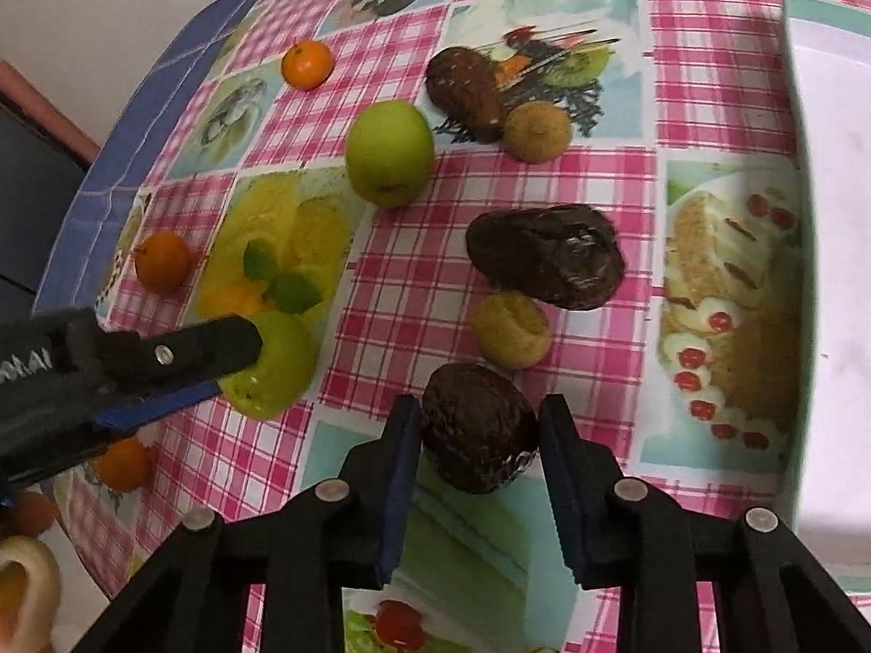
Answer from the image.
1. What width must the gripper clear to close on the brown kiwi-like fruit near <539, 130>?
0.026 metres
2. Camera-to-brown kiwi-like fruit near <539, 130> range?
0.158 metres
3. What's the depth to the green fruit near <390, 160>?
0.166 metres
